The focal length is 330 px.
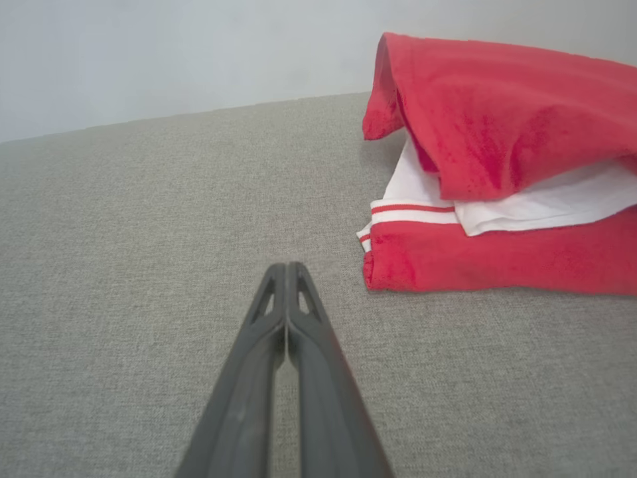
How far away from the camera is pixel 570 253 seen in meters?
0.154

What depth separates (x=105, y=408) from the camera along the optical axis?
0.125 metres

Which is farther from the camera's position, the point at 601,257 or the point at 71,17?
the point at 71,17

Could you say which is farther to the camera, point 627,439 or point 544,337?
point 544,337

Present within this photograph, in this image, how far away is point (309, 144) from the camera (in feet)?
0.889

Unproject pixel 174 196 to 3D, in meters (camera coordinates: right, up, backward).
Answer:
(-0.100, 0.030, -0.226)

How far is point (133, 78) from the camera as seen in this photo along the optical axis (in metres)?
0.511

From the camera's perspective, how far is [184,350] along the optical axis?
5.64 inches

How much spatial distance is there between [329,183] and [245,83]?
375mm

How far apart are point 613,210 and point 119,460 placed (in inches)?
8.80

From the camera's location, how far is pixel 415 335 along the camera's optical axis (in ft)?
0.479

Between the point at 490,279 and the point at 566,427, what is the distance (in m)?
0.065

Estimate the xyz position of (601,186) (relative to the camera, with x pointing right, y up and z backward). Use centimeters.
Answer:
(12.0, 2.2, -14.5)

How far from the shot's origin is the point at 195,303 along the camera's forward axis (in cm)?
16.1

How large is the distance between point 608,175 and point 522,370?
89 millimetres

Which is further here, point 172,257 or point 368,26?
point 368,26

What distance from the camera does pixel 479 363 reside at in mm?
137
